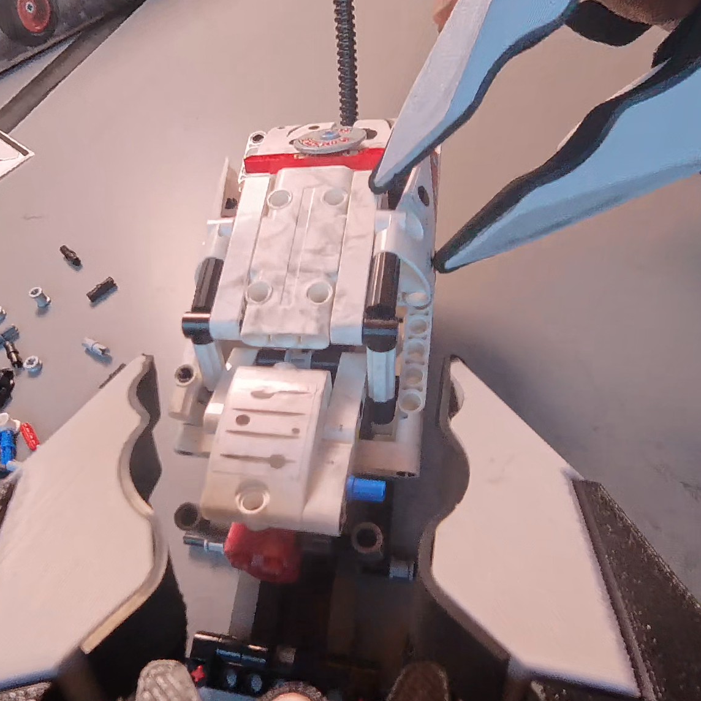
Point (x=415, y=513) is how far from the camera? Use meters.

0.175 meters

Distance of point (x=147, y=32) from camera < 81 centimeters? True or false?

true

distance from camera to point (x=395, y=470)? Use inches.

5.2 inches

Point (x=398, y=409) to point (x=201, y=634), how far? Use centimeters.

9.1 centimeters

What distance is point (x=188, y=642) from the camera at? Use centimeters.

15.2 centimeters

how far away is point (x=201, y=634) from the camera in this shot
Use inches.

5.4 inches

